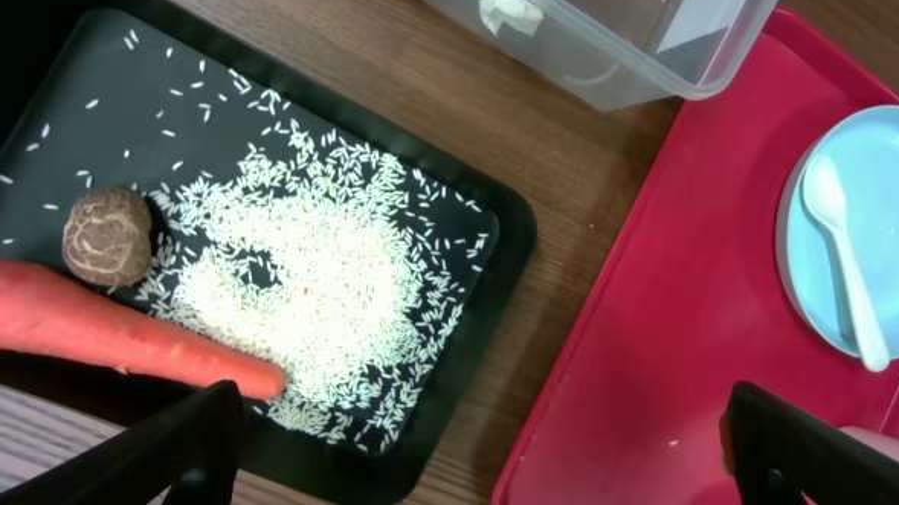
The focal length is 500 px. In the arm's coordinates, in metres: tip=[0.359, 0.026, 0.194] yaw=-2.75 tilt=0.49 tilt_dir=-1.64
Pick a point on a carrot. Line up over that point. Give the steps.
Carrot: at (63, 322)
Where the gripper would land: (406, 282)
Error right in the picture: about -0.159 m
Error up in the picture: about -0.012 m
Picture right, in the arm's axes = (cos(yaw), sin(yaw)) = (cos(-2.75), sin(-2.75)) = (-0.924, -0.382)
Picture up, in the arm's axes = (-sin(yaw), cos(yaw)) = (0.382, -0.924)
Move = error right * picture right + error up * picture up = -0.159 * (-0.924, -0.382) + (-0.012) * (0.382, -0.924) = (0.142, 0.072) m
Target = tip + move = (0.359, 0.026) + (0.142, 0.072) = (0.501, 0.098) m
Distance to move = sqrt(0.142^2 + 0.072^2) = 0.159 m
Lined up to begin with (within 0.02 m)? 0.159 >= 0.02, so no
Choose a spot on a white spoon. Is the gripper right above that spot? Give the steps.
White spoon: at (821, 183)
Where the gripper would land: (406, 282)
Error right in the picture: about 0.296 m
Error up in the picture: about 0.066 m
Picture right, in the arm's axes = (cos(yaw), sin(yaw)) = (cos(-2.75), sin(-2.75)) = (-0.924, -0.382)
Picture up, in the arm's axes = (-sin(yaw), cos(yaw)) = (0.382, -0.924)
Move = error right * picture right + error up * picture up = 0.296 * (-0.924, -0.382) + 0.066 * (0.382, -0.924) = (-0.248, -0.174) m
Target = tip + move = (0.359, 0.026) + (-0.248, -0.174) = (0.111, -0.148) m
Distance to move = sqrt((-0.248)^2 + (-0.174)^2) = 0.303 m
Lined up (within 0.02 m)? 0.303 >= 0.02, so no
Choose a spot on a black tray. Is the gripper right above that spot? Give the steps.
Black tray: at (330, 472)
Where the gripper would land: (406, 282)
Error right in the picture: about -0.042 m
Error up in the picture: about -0.108 m
Picture right, in the arm's axes = (cos(yaw), sin(yaw)) = (cos(-2.75), sin(-2.75)) = (-0.924, -0.382)
Picture up, in the arm's axes = (-sin(yaw), cos(yaw)) = (0.382, -0.924)
Move = error right * picture right + error up * picture up = -0.042 * (-0.924, -0.382) + (-0.108) * (0.382, -0.924) = (-0.002, 0.116) m
Target = tip + move = (0.359, 0.026) + (-0.002, 0.116) = (0.357, 0.142) m
Distance to move = sqrt((-0.002)^2 + 0.116^2) = 0.116 m
Lined up (within 0.02 m)? 0.116 >= 0.02, so no
